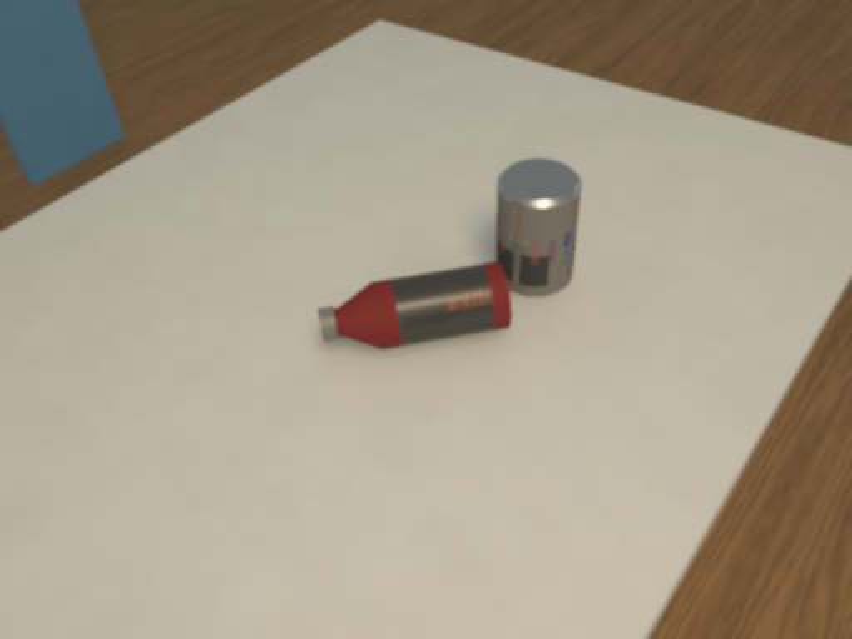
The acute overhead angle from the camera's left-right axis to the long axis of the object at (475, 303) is 11 degrees.
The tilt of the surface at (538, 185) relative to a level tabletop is 0 degrees.
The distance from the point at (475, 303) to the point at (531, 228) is 8 centimeters.
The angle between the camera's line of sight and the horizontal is 43 degrees.
